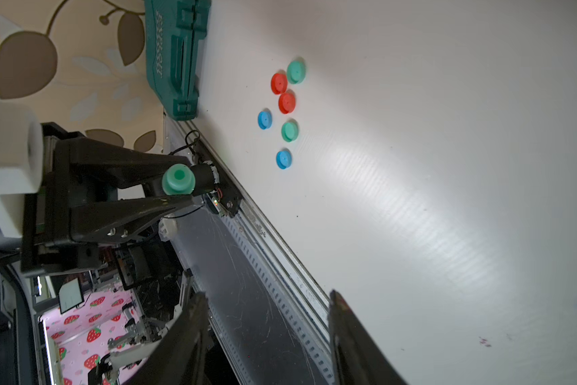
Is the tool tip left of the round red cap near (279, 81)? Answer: yep
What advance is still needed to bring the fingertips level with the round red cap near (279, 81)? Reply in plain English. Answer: Roughly 26.3 centimetres ahead of the tips.
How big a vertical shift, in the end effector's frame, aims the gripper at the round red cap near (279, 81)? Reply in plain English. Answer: Jog 6.2 centimetres up.
